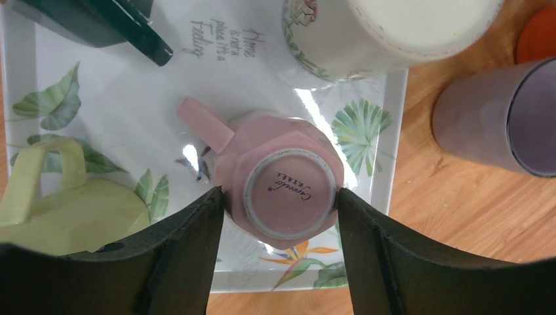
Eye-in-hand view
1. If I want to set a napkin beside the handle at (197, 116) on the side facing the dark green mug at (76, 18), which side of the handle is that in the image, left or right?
left
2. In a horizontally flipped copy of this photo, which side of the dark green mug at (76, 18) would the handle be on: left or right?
left
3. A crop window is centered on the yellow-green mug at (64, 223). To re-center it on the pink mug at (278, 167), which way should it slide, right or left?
right
